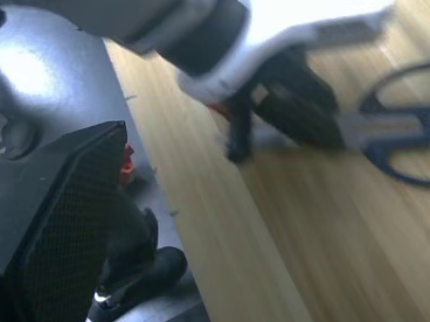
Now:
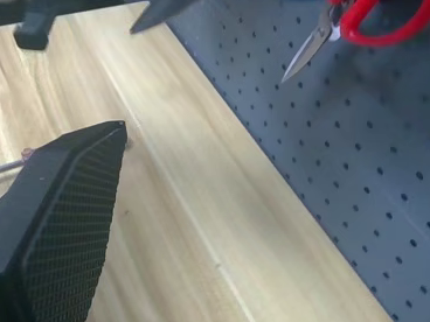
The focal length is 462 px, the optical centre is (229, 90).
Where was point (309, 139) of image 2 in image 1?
out of view
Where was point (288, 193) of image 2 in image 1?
out of view
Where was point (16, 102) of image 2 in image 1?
out of view
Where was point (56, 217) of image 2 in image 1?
on the gripper
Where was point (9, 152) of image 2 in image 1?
out of view
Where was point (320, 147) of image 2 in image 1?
out of view
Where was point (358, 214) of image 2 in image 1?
out of view
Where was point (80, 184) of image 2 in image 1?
on the gripper
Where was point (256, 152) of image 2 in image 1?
out of view
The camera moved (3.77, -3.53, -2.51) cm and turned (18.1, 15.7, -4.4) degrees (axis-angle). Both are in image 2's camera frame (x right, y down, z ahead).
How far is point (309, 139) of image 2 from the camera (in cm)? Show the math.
In image 1: out of view, so can't triangulate
Estimated depth ≈ 40.6 cm
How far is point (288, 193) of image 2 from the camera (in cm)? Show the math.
In image 1: out of view, so can't triangulate
Estimated depth ≈ 43.0 cm
